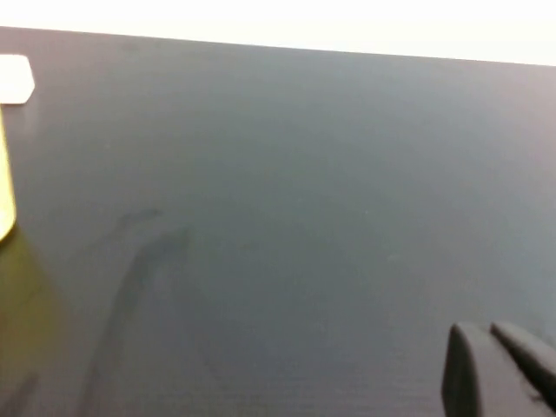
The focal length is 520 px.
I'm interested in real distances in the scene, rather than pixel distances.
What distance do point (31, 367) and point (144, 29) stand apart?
0.363m

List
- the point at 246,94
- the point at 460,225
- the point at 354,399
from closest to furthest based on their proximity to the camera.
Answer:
1. the point at 354,399
2. the point at 460,225
3. the point at 246,94

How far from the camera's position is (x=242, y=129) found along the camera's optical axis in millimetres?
358

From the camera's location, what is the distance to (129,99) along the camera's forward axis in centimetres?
37.6

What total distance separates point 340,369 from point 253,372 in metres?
0.037

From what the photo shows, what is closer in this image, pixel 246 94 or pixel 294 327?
pixel 294 327

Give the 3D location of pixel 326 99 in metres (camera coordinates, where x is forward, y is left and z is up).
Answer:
(0.404, -0.043, 0.089)

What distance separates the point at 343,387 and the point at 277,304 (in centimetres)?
4.8

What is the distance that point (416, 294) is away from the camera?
25.5 cm

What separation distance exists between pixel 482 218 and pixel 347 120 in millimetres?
123

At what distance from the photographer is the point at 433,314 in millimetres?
246

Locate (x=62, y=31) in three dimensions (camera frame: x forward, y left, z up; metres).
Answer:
(0.458, 0.180, 0.159)

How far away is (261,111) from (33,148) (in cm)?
15.3

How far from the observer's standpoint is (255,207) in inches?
11.61

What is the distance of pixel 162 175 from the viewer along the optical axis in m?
0.309

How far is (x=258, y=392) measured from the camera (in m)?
0.207

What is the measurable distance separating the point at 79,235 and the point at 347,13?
35.4 cm

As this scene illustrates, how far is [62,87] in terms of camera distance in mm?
380

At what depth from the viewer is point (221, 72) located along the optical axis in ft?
1.391

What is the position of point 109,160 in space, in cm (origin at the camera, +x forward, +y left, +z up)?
(31.6, 9.7, 3.3)

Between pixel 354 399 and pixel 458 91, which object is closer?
pixel 354 399

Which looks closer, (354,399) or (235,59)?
(354,399)

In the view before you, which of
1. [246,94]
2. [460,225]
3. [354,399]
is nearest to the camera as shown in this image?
[354,399]
